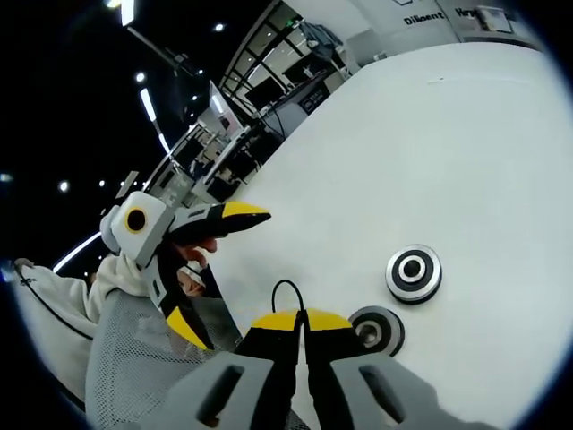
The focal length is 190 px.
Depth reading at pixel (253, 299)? roughly 0.23 meters
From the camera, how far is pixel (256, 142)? roughly 2.64 meters
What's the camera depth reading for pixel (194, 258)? roughly 0.25 meters
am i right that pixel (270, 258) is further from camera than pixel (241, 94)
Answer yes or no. no
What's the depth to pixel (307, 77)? roughly 2.08 meters
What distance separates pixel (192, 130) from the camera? roughly 3.87 meters
